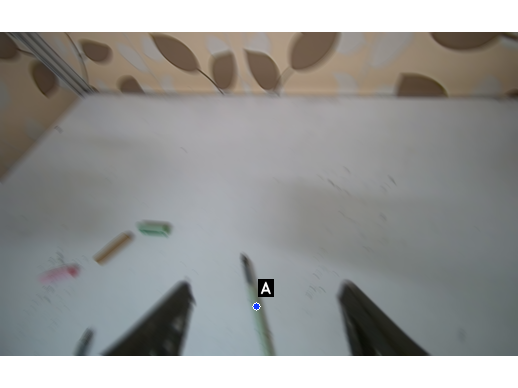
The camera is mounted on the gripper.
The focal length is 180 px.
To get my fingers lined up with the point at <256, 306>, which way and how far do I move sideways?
Left: 0.010 metres

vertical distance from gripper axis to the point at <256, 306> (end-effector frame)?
Down: 0.150 metres

